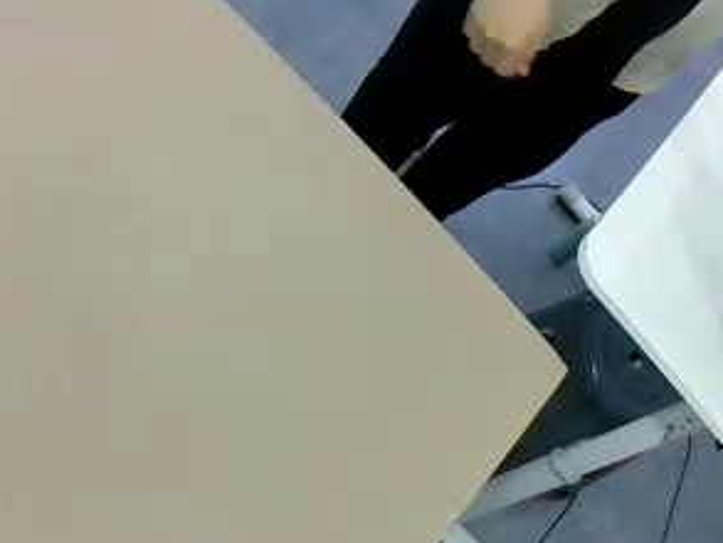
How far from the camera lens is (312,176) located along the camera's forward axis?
2.898ft

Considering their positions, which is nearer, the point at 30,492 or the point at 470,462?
the point at 30,492

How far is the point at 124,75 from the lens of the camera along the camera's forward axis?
0.84 metres

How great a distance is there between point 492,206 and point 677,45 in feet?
3.69

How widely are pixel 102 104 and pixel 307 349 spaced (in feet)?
0.99

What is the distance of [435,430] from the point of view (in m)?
0.82

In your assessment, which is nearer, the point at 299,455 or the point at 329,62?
the point at 299,455

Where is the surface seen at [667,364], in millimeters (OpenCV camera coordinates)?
(361, 103, 1012)

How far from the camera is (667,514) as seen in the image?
2.12 m

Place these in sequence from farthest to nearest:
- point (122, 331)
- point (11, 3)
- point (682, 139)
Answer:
point (682, 139), point (11, 3), point (122, 331)

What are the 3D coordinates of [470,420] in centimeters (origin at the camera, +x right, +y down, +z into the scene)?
(10.4, 14.1, 84.3)

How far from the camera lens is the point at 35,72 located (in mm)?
797

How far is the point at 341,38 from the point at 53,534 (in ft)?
5.96

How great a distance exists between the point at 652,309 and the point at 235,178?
0.52 metres

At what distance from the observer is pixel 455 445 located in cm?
82.3

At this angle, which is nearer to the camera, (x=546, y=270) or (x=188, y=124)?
(x=188, y=124)

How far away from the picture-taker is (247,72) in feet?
2.98

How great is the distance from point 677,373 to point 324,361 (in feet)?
1.51

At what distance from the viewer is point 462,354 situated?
2.861 ft

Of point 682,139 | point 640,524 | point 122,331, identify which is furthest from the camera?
point 640,524

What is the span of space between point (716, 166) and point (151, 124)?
2.669ft

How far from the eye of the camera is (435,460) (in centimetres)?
80.7

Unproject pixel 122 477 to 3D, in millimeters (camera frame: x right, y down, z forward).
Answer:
(-189, 159, 674)
